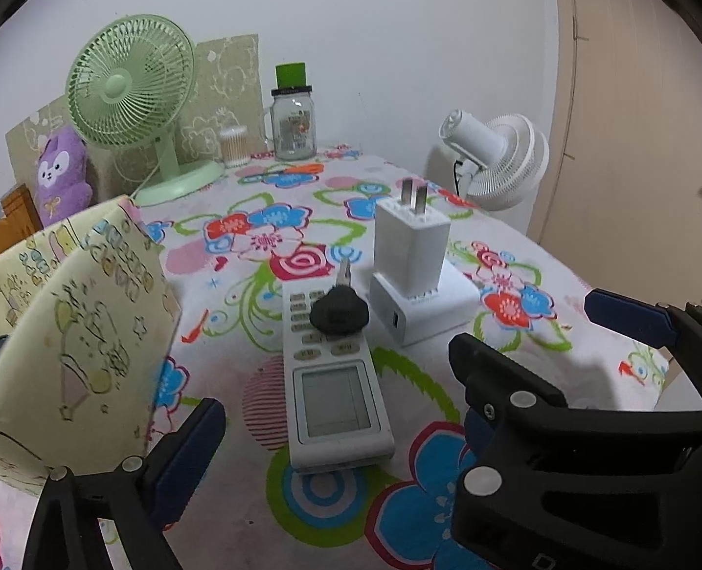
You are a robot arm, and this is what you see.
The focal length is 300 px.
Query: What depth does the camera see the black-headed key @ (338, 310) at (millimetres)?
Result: Depth: 156 mm.
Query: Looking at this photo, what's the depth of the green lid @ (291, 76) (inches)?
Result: It's roughly 16.4 in from the lens.
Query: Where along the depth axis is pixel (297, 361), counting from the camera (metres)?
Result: Somewhere near 0.142 m.
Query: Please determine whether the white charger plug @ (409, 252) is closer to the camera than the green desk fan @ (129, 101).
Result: yes
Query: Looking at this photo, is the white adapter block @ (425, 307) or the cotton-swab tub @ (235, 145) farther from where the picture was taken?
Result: The cotton-swab tub lies farther out.
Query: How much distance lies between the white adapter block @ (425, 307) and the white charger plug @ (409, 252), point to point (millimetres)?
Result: I'd say 33 mm.
